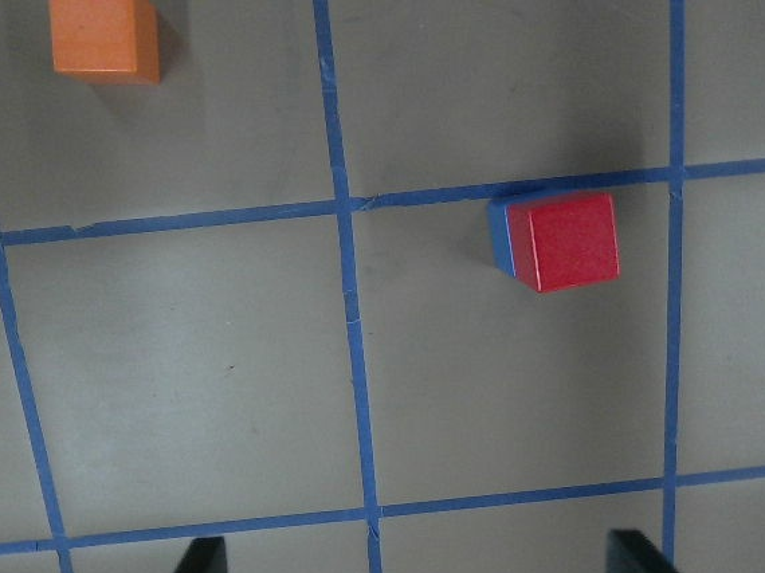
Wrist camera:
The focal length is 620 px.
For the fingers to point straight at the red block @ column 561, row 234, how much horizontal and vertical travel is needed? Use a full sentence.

The end effector points straight at the red block @ column 561, row 234 after shifting 9.7 centimeters to the right and 8.5 centimeters up.

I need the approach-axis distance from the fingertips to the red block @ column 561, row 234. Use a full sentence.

Counting only the direction the gripper points, the red block @ column 561, row 234 is ahead of the jaw tips by 20.2 centimeters.

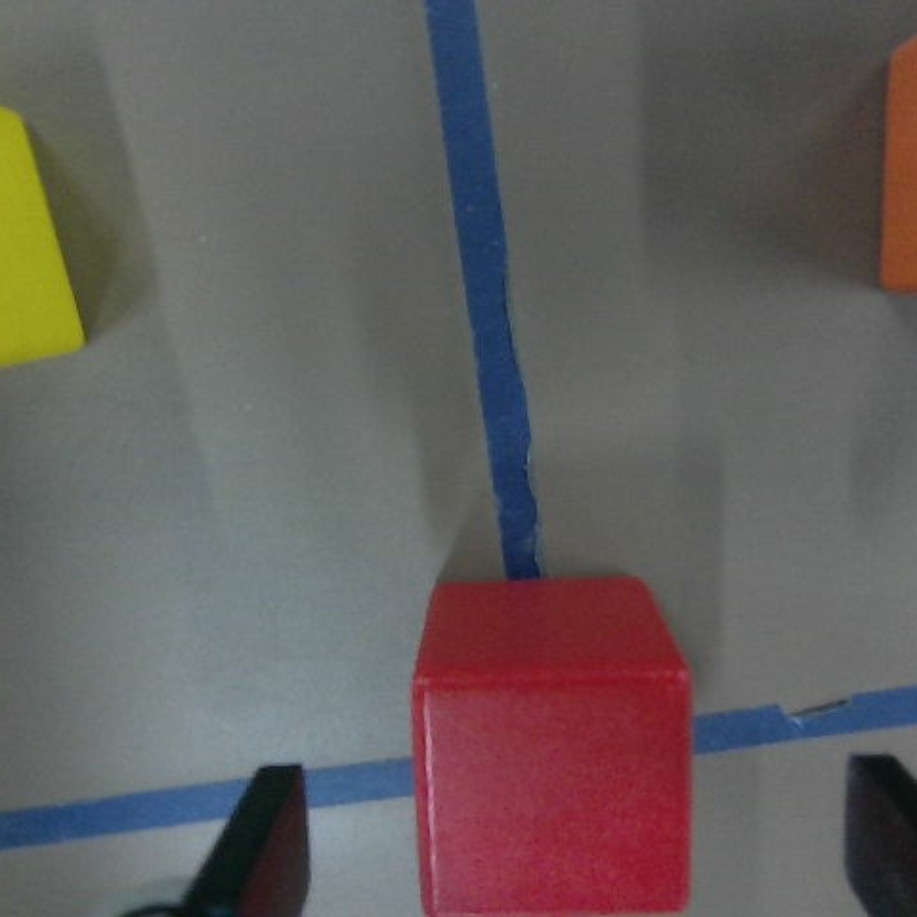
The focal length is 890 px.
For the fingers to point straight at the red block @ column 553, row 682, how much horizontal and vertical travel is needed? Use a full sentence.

The end effector points straight at the red block @ column 553, row 682 after shifting 0.3 centimeters to the left and 1.8 centimeters up.

